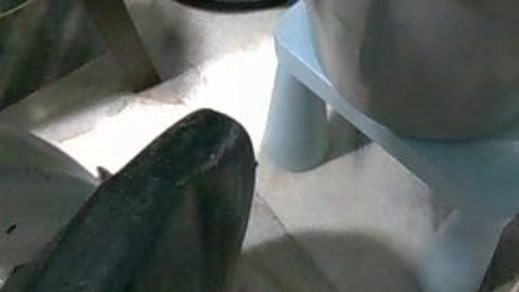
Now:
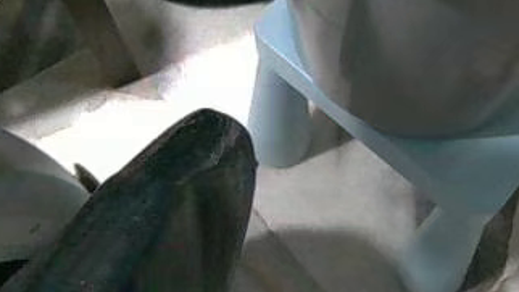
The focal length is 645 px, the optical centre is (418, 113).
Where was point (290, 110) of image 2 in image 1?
[309, 114]
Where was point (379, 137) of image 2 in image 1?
[397, 141]
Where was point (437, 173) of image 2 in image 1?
[455, 177]
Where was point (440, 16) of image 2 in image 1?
[461, 20]
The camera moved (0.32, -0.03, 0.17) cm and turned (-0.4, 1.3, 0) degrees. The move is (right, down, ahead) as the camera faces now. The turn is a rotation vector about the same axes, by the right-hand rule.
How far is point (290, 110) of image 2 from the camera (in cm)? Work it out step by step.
Match in image 1: (309, 114)
Lens distortion: small
Corrected for the turn = (309, 114) rotated by (0.4, -1.3, 0) degrees = (294, 109)
Parallax in x = 294 - 290 = 4 px, too small to triangulate
Estimated depth: about 74.0 cm
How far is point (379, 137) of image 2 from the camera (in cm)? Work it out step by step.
Match in image 1: (397, 141)
Lens distortion: small
Corrected for the turn = (397, 141) rotated by (0.4, -1.3, 0) degrees = (382, 137)
Parallax in x = 382 - 379 = 3 px, too small to triangulate
Estimated depth: about 58.3 cm
